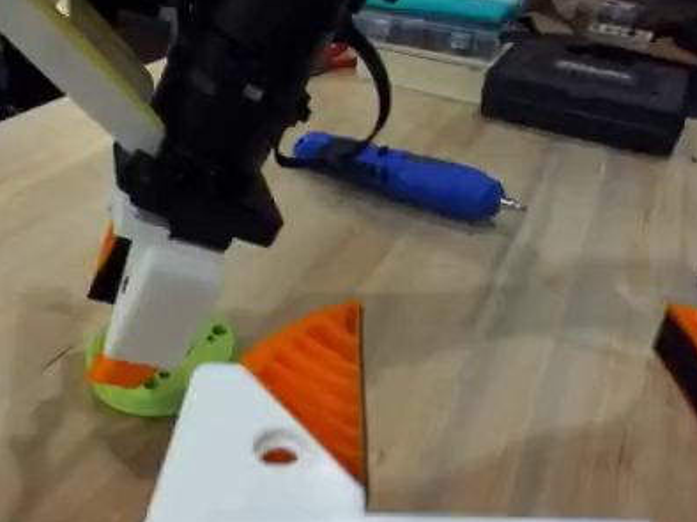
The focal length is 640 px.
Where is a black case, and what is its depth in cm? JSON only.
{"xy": [568, 87], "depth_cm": 76.5}
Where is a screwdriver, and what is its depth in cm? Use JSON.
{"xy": [450, 188], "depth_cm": 57.1}
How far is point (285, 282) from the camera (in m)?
0.490
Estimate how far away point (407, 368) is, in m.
0.421
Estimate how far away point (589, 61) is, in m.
0.866
